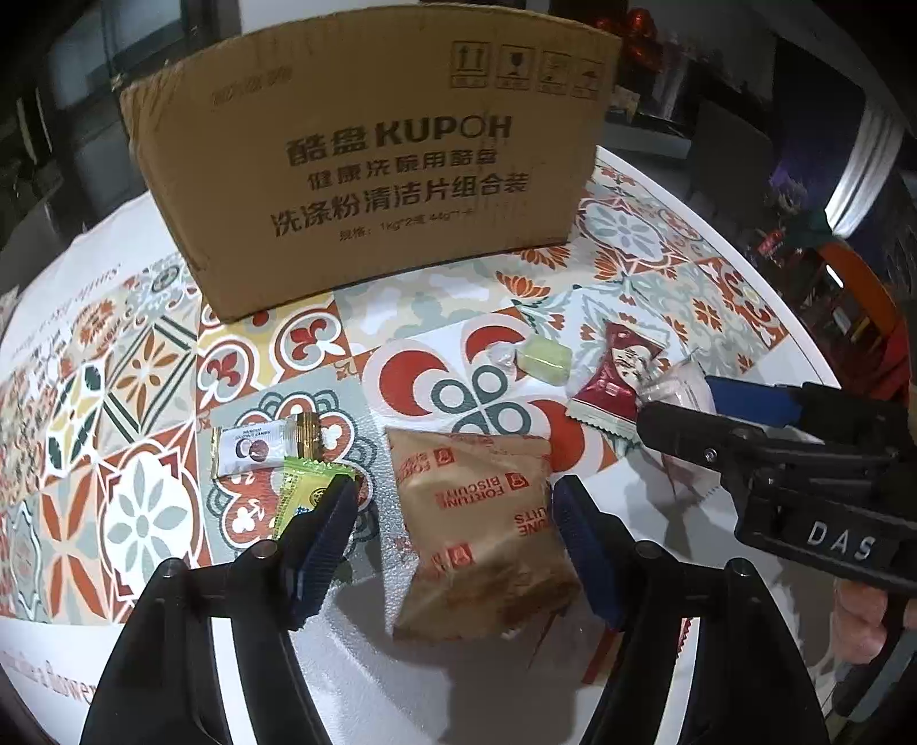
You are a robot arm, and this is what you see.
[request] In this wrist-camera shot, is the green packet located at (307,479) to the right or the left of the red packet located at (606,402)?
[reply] left
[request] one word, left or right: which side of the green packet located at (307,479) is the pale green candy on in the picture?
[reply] right
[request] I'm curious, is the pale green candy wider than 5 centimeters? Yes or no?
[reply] no
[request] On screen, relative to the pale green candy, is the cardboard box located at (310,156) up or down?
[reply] up
